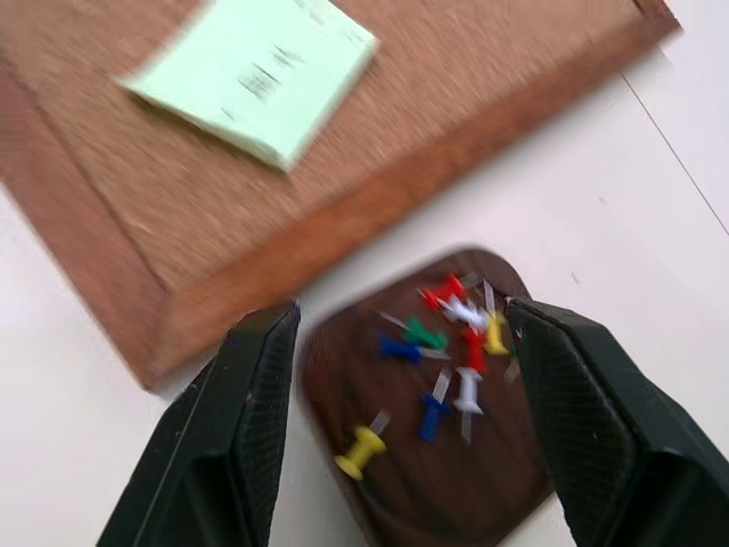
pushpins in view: Yep.
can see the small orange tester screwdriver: Nope.
